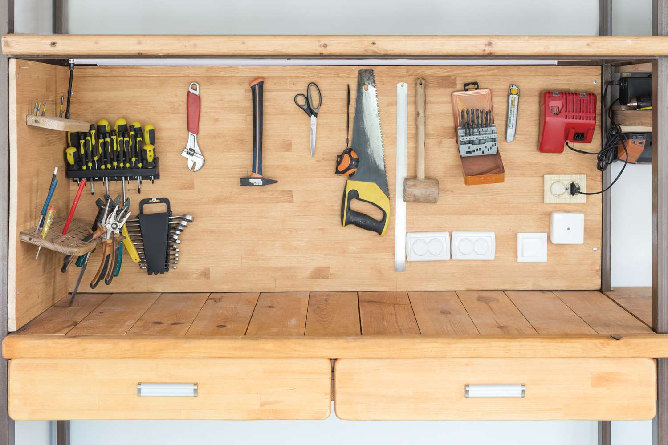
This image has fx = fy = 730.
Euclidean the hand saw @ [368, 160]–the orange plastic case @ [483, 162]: 30cm.
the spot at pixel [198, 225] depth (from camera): 198cm.
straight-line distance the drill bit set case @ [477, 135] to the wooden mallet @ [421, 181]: 19cm.
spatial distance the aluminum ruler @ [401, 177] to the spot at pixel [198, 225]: 56cm.
